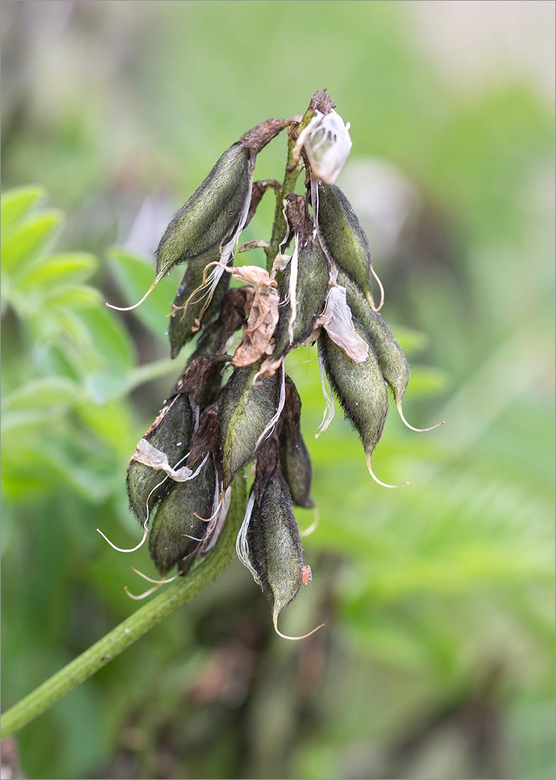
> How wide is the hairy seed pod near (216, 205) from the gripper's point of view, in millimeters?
Approximately 6 mm
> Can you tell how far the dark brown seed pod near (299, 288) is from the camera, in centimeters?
Approximately 11.2 cm
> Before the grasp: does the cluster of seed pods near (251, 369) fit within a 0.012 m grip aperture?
No
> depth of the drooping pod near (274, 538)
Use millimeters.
Approximately 118 mm
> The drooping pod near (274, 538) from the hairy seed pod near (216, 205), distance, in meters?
Approximately 0.033 m
